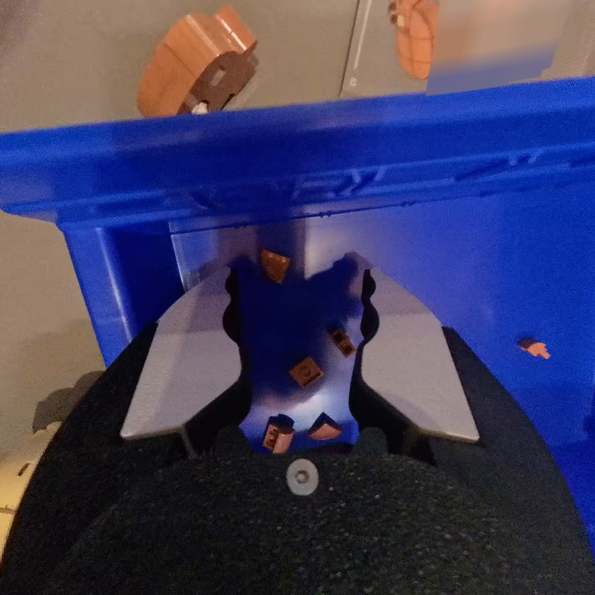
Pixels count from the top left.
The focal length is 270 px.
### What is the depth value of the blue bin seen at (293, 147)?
0.053 m

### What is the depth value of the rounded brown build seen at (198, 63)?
0.098 m

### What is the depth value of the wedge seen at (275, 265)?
0.150 m

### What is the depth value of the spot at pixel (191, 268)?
0.151 m

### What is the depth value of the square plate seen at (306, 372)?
0.169 m

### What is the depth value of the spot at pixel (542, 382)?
0.187 m

